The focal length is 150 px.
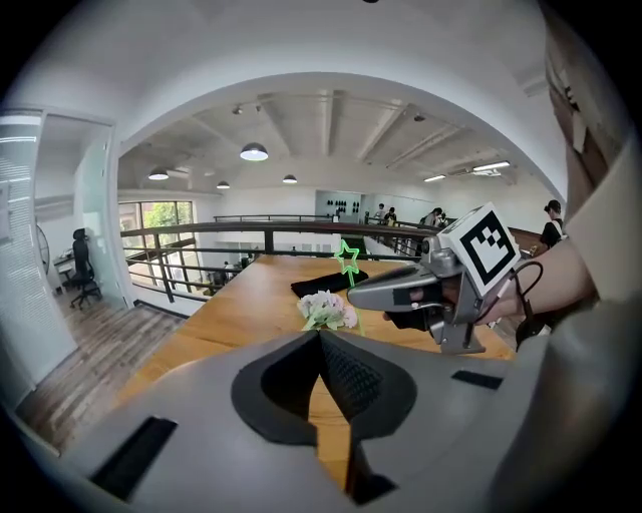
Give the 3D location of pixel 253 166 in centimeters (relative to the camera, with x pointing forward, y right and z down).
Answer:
(564.2, -284.0, -387.1)

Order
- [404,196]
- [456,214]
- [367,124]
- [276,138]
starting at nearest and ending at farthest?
[367,124], [276,138], [456,214], [404,196]

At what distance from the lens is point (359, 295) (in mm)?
167

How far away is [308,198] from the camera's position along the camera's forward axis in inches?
253.98

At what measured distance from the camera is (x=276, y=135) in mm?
3762

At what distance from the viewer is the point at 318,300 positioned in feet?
1.35

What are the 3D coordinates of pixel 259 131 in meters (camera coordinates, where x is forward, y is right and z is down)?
(3.390, -1.699, -3.543)

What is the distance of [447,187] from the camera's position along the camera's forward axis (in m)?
5.24

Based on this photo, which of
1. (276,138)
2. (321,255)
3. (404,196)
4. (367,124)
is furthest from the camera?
(404,196)

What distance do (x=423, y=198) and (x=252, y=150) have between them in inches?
302.03

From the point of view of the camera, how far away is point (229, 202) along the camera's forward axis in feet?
20.70

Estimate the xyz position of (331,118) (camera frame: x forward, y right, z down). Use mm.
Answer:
(3173, 321, -3661)

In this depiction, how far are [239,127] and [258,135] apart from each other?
2.268 feet

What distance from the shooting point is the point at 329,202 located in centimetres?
691.3

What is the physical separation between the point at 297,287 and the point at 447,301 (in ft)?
1.65

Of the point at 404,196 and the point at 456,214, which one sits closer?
the point at 456,214

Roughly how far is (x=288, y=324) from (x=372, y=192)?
7.10 metres

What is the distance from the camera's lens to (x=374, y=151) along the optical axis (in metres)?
4.79

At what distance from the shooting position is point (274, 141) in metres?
4.11

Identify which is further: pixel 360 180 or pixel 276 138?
pixel 360 180

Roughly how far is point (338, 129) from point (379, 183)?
3264 millimetres

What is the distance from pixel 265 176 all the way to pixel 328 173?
2.72m

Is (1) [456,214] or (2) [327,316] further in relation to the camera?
(1) [456,214]
